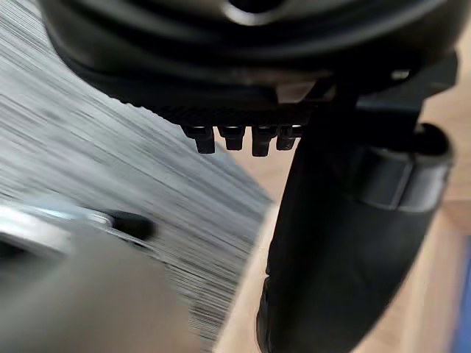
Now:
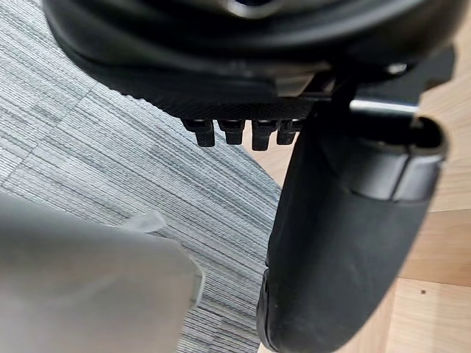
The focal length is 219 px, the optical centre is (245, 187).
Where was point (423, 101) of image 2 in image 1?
hidden
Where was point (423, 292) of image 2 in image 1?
hidden
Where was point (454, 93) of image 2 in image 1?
hidden
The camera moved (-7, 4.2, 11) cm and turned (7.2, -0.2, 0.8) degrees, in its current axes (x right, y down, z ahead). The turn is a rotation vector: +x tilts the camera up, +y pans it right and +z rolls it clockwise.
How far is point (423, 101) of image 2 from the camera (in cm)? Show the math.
Match in image 1: hidden, so can't triangulate
Estimated depth ≈ 26.4 cm
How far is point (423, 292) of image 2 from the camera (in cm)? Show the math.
Match in image 1: hidden, so can't triangulate
Estimated depth ≈ 59.2 cm
